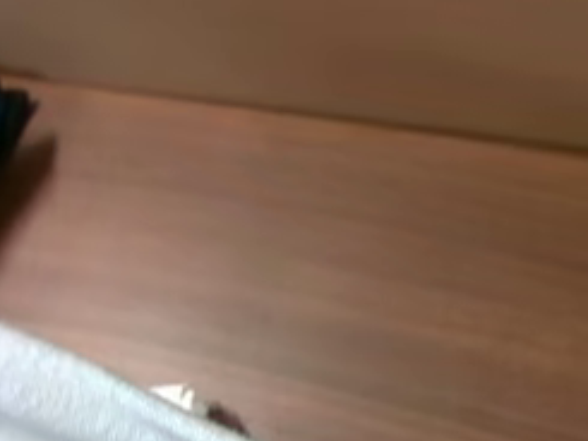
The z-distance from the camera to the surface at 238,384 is 57 centimeters.
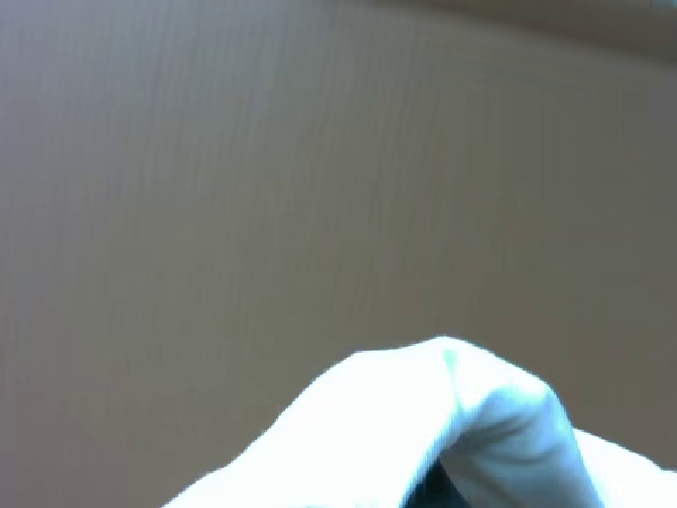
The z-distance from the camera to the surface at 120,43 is 27 centimeters.
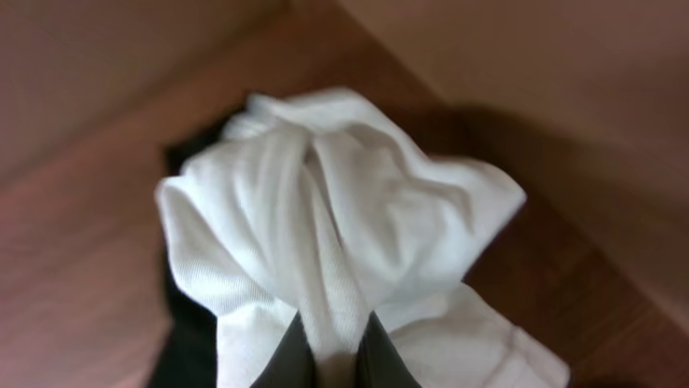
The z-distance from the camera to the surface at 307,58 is 38 centimeters.
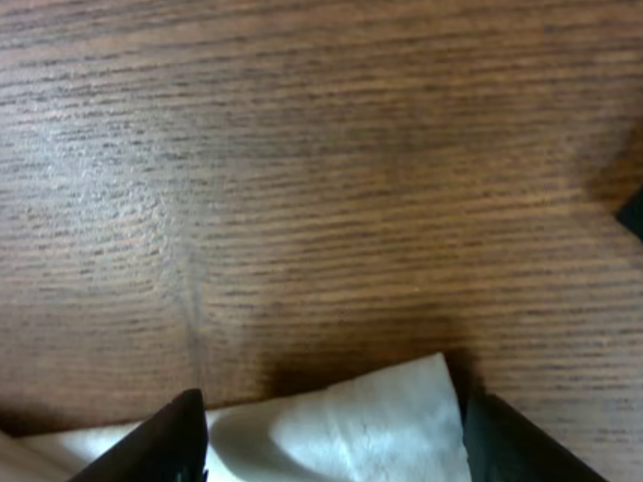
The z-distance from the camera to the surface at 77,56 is 10 centimeters.
